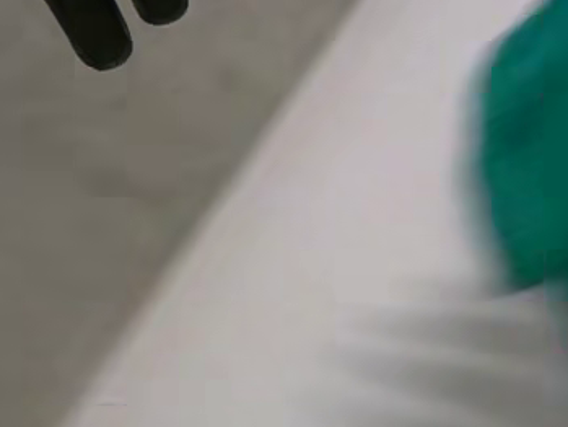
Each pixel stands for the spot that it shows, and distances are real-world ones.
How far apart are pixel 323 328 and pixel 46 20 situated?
1.533 ft

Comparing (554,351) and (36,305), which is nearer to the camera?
(554,351)

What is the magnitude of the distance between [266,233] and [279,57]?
1.055ft

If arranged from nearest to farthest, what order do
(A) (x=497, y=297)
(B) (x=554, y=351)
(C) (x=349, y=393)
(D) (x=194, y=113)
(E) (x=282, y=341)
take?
1. (B) (x=554, y=351)
2. (A) (x=497, y=297)
3. (C) (x=349, y=393)
4. (E) (x=282, y=341)
5. (D) (x=194, y=113)

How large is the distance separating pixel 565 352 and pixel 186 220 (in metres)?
0.53

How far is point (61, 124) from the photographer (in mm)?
650

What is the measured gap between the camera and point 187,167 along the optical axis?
27.90 inches

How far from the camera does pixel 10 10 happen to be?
2.084 ft

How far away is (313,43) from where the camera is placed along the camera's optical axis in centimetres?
79.5

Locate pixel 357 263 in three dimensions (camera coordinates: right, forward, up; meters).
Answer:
(0.043, 0.374, -0.029)

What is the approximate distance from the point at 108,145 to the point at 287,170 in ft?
0.66

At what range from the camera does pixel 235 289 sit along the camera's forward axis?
503 mm

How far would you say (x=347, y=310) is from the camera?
13.75 inches

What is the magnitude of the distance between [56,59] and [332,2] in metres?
0.35

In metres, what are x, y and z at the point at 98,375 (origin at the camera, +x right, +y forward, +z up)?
(-0.179, 0.647, -0.157)

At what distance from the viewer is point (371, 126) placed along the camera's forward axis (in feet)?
1.61

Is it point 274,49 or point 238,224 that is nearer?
point 238,224

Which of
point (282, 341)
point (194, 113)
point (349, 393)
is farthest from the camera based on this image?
point (194, 113)

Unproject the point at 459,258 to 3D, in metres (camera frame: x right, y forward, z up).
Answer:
(0.083, 0.299, -0.021)

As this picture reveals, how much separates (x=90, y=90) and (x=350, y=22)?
1.073ft

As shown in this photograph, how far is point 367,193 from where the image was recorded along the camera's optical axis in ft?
1.39

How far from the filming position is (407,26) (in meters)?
0.58

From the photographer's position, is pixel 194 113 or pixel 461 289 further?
pixel 194 113
